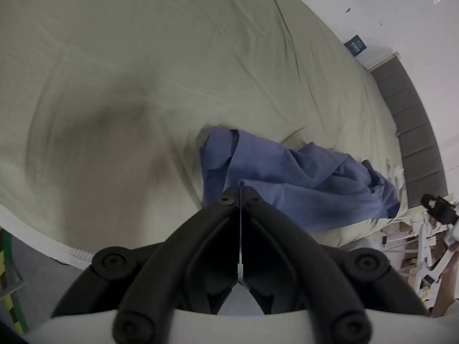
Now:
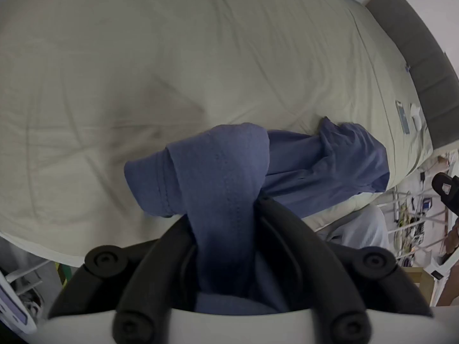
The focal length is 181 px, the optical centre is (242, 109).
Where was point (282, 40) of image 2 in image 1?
[324, 80]
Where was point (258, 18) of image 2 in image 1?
[310, 56]
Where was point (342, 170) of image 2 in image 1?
[368, 189]
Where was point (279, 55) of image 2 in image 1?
[323, 91]
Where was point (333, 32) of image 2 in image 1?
[351, 87]
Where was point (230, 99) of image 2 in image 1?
[297, 112]
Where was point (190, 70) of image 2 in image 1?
[271, 76]
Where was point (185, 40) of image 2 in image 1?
[266, 49]
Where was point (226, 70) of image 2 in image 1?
[294, 88]
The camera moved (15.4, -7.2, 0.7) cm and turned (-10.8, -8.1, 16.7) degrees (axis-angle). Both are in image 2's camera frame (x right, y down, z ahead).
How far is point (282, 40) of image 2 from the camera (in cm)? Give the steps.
Same point in image 1: (324, 80)
Lens distortion: too large to triangulate
Depth ≈ 40.7 cm
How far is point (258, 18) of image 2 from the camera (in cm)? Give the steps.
Same point in image 1: (310, 56)
Lens distortion: too large to triangulate
Depth ≈ 41.0 cm
